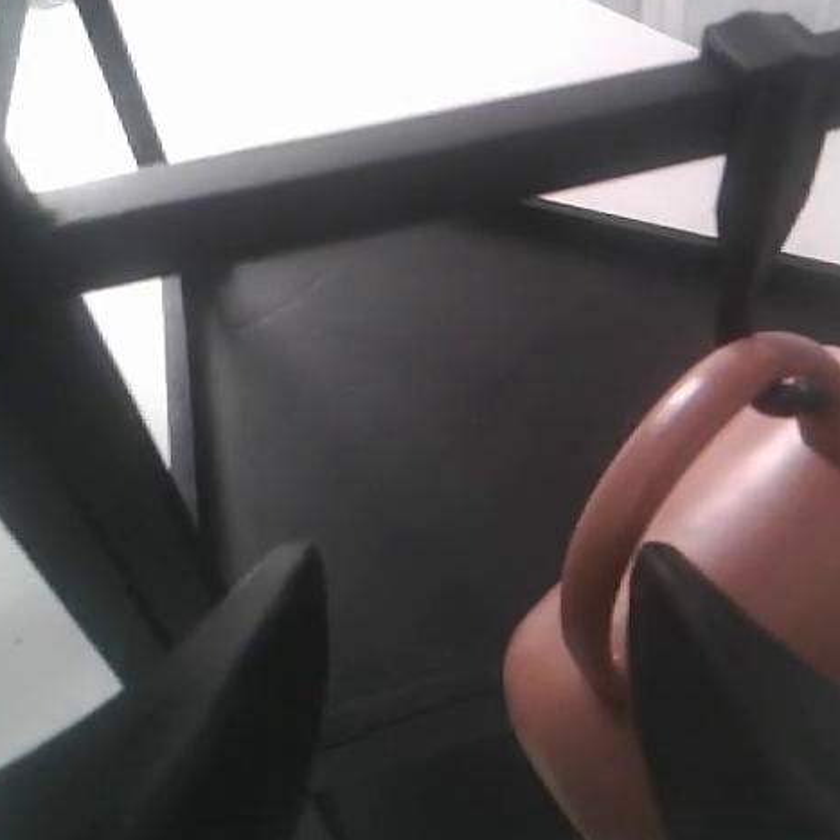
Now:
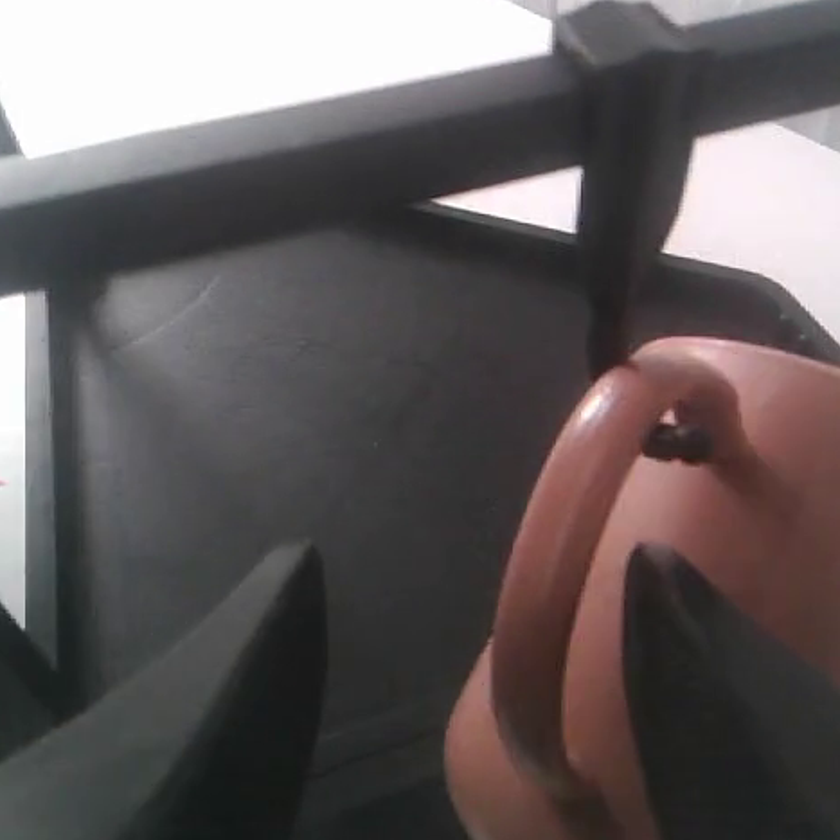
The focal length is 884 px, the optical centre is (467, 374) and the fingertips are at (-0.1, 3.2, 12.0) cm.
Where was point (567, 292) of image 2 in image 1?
[664, 283]
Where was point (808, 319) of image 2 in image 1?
out of view
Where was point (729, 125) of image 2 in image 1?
out of view
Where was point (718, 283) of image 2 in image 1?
[818, 277]
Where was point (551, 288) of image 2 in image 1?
[645, 278]
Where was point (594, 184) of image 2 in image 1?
[734, 171]
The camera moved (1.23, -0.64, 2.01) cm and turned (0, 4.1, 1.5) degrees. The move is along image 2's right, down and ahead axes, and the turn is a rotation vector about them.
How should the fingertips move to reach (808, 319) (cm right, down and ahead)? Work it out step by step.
Same point in image 1: out of view, so can't triangulate
Depth by eye ≈ 27.9 cm
Right of the camera = (x − centre x) × depth / focal length = (808 − 467) × 27.9 / 884 = 10.8 cm
Down from the camera = (y − centre y) × depth / focal length = (319 − 374) × 27.9 / 884 = -1.7 cm
Offset = (right, down, depth) − fingertips = (10.8, -1.7, 27.9) − (-0.1, 3.2, 12.0) = (10.9, -4.9, 15.9) cm
Between the fingers? no
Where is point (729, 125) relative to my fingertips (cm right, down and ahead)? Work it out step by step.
Same point in image 1: out of view, so can't triangulate
Depth by eye ≈ 10.2 cm
Right of the camera = (x − centre x) × depth / focal length = (729 − 467) × 10.2 / 884 = 3.0 cm
Down from the camera = (y − centre y) × depth / focal length = (125 − 374) × 10.2 / 884 = -2.9 cm
Offset = (right, down, depth) − fingertips = (3.0, -2.9, 10.2) − (-0.1, 3.2, 12.0) = (3.1, -6.1, -1.8) cm
Between the fingers? no
